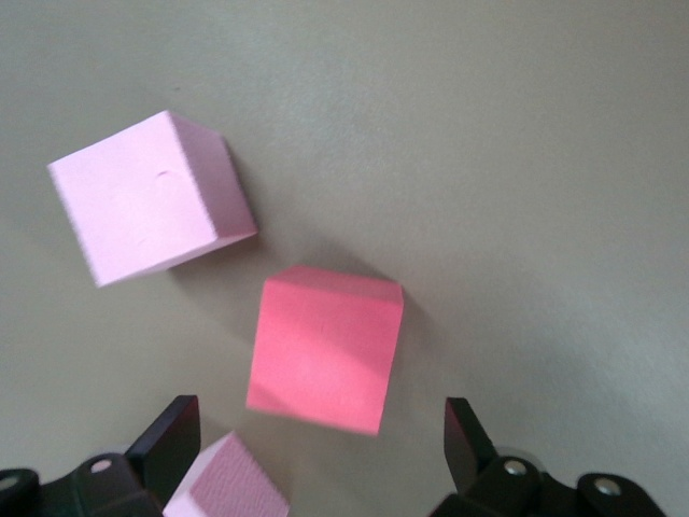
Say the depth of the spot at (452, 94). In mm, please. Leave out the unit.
221
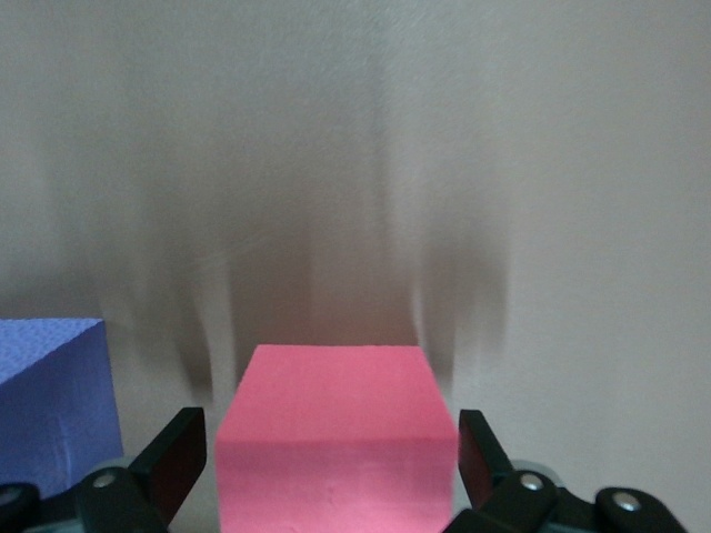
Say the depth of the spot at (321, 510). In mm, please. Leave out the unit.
110
